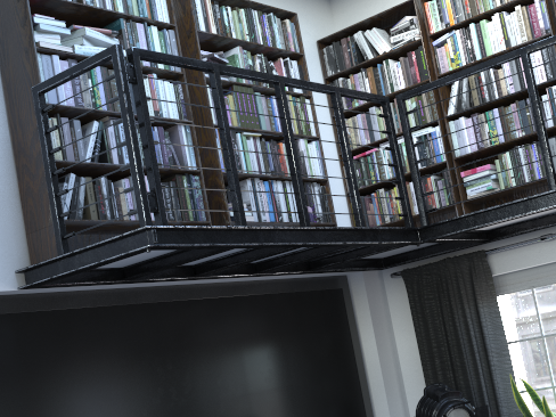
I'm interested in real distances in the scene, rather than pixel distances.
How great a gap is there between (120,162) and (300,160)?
1534 mm

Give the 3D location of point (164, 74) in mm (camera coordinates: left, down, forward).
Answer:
(635, -750, 5745)

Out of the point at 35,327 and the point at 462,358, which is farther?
the point at 462,358

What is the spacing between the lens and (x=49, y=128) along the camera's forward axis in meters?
4.84

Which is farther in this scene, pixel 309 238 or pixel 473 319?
pixel 473 319

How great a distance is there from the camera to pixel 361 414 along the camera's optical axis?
22.8 ft

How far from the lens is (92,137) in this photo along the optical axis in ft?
17.1

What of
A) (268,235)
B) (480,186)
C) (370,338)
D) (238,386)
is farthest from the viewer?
(370,338)

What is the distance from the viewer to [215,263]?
571 centimetres

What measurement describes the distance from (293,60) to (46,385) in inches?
110

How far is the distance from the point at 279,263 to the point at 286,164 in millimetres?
675

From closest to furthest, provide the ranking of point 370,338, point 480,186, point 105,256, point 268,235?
1. point 105,256
2. point 268,235
3. point 480,186
4. point 370,338

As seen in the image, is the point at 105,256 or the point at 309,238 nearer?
the point at 105,256

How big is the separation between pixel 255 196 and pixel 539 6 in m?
2.16

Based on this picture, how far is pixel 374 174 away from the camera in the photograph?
23.3ft

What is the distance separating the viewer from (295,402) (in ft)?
21.2

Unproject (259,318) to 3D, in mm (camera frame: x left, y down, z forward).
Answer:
(119, 699, 6391)

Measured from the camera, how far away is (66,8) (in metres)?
5.33

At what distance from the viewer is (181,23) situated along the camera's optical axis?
19.8 feet

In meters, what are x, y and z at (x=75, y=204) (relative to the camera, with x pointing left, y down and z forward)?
(0.99, -0.02, 5.00)

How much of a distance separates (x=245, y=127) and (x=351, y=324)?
1.80 meters

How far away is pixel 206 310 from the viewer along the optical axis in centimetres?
605

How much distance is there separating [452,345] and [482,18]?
2198 mm
